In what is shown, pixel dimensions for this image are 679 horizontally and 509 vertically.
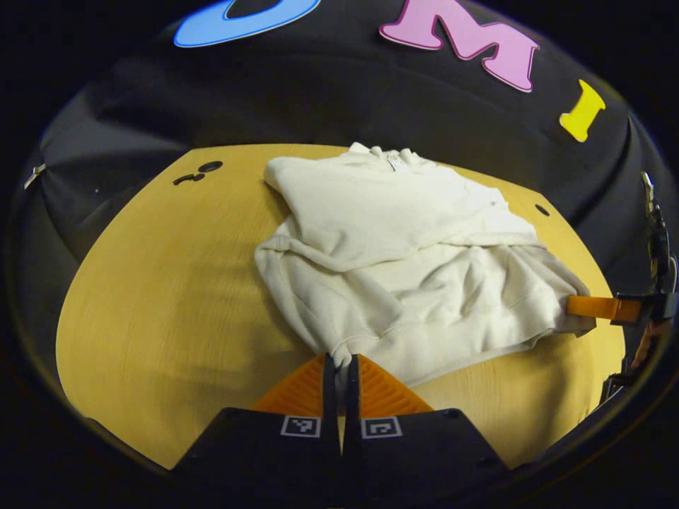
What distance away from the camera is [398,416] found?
0.069 m

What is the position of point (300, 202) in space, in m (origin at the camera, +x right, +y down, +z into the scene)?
(-0.049, -0.075, 0.277)

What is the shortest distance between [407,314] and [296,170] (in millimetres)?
246

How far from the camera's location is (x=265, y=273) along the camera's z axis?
219 millimetres

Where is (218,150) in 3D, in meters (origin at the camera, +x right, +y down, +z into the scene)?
(-0.290, -0.284, 0.436)

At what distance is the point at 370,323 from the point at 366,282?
0.047 meters

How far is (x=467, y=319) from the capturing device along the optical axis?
19.4 centimetres

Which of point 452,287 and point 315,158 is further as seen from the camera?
point 315,158

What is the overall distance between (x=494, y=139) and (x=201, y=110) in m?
0.678

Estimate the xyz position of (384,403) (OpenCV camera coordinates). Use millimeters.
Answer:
(21, 80, 84)

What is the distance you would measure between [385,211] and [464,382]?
257 mm

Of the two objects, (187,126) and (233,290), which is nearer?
(233,290)

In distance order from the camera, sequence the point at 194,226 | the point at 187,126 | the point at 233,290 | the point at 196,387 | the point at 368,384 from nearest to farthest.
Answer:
1. the point at 368,384
2. the point at 196,387
3. the point at 233,290
4. the point at 194,226
5. the point at 187,126

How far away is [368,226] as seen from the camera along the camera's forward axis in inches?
10.86

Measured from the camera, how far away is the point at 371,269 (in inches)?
9.36

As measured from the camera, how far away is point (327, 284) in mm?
217

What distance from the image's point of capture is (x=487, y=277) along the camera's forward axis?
0.233m

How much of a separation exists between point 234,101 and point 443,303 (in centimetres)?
53.6

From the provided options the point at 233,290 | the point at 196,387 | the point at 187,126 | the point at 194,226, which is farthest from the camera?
the point at 187,126

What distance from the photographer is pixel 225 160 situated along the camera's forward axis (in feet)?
1.345

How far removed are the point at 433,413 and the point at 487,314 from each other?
17.1 cm

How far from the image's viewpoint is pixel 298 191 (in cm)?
28.2

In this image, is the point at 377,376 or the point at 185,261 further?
the point at 185,261
